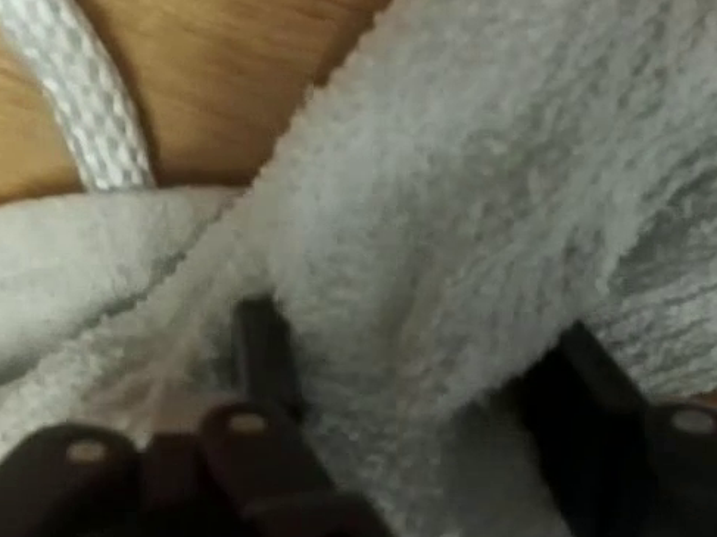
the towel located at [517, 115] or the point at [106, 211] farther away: The point at [106, 211].
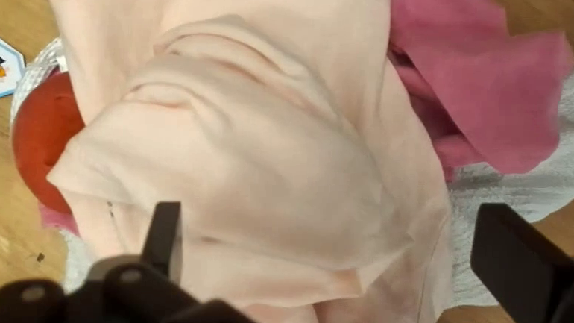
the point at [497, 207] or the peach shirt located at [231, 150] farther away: The peach shirt located at [231, 150].
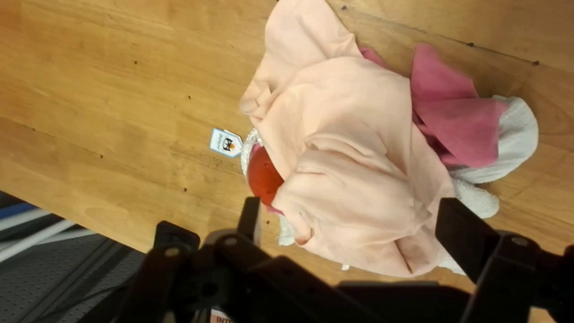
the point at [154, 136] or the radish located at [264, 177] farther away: The point at [154, 136].
